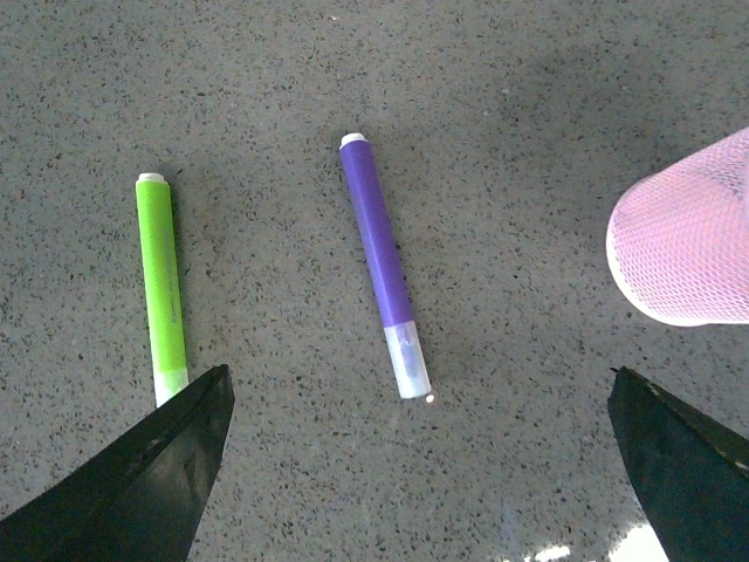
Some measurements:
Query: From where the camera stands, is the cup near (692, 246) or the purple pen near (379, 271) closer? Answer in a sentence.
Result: Between the cup near (692, 246) and the purple pen near (379, 271), the one closer to the camera is the cup.
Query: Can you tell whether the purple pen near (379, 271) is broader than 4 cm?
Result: No
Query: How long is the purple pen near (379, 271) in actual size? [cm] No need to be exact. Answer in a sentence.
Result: The true length of the purple pen near (379, 271), not its pixel size, is 13 cm.
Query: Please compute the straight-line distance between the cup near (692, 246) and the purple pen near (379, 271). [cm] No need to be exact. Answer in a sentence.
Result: Between the cup near (692, 246) and the purple pen near (379, 271), the distance is 13 cm.
